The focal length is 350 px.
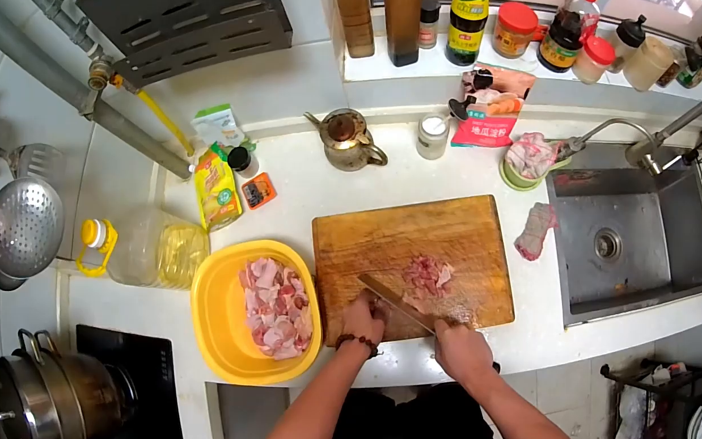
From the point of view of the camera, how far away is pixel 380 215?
28.21 inches

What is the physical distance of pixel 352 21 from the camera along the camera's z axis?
0.569 meters

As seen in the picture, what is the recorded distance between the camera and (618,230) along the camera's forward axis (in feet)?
2.725

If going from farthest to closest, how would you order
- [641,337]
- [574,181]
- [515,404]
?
[574,181] > [641,337] > [515,404]

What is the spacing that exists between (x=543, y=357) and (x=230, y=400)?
0.776 meters

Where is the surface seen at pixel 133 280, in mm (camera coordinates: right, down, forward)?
(-405, 107, 545)

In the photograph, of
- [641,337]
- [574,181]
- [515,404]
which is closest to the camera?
[515,404]

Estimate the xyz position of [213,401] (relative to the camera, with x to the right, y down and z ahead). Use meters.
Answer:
(-0.354, 0.435, 0.726)

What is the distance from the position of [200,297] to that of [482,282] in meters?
0.578

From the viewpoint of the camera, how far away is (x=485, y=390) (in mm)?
449

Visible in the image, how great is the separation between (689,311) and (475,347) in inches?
23.96

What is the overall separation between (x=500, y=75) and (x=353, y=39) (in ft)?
0.965

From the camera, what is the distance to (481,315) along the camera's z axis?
2.113 feet

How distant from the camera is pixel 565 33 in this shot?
0.494 metres

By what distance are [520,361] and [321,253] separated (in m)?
0.479

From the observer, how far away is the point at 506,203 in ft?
2.299

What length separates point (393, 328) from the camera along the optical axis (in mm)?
649

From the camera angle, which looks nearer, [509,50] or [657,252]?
[509,50]

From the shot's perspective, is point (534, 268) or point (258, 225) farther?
point (258, 225)

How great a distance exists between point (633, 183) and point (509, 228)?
513 mm

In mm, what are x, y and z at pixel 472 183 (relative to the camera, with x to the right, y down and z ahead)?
(264, -80, 728)

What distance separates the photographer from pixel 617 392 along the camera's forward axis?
3.411 feet

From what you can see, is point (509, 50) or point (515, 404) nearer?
point (515, 404)
